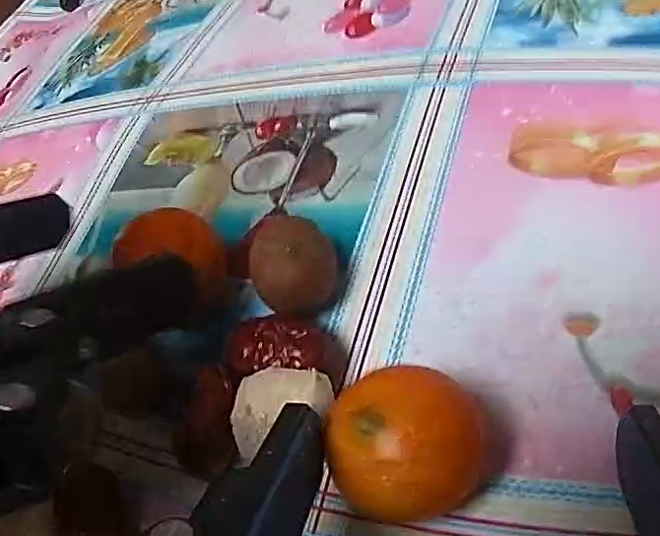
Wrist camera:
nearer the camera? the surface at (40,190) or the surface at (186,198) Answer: The surface at (186,198) sits closer.
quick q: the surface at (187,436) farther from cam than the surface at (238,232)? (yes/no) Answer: no
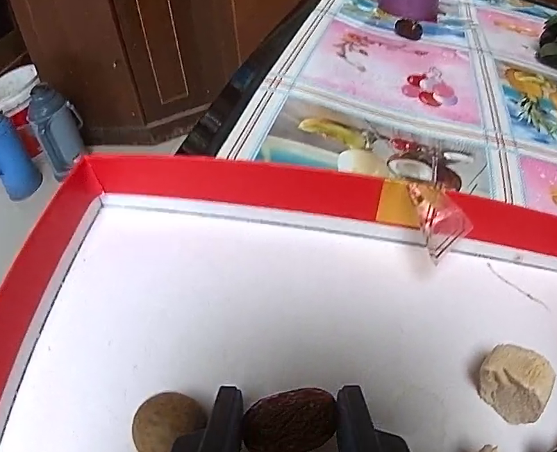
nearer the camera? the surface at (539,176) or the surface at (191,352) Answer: The surface at (191,352) sits closer.
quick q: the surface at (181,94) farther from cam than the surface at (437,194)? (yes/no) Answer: yes
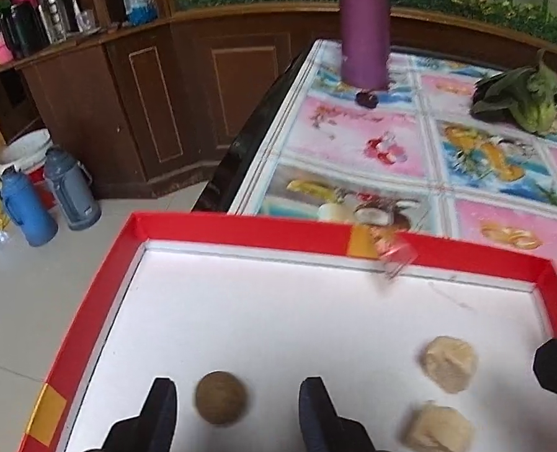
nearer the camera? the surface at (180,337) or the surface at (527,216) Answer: The surface at (180,337) sits closer.
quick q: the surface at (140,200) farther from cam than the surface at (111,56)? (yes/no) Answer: yes
